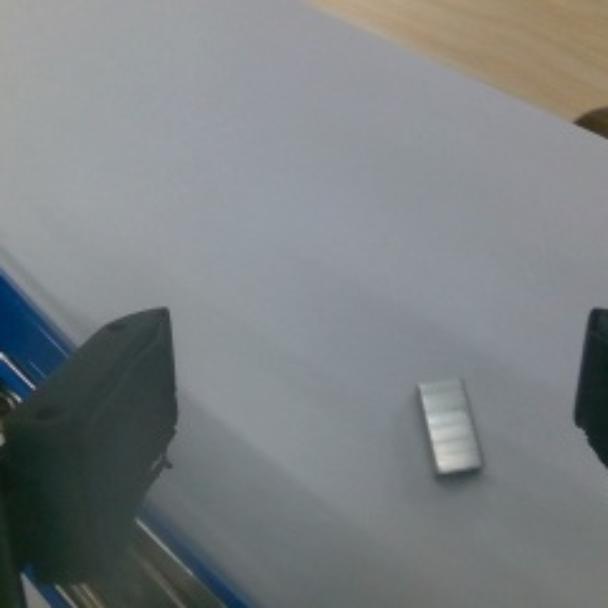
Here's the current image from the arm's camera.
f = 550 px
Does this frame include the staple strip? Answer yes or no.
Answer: yes
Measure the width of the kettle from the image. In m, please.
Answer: not visible
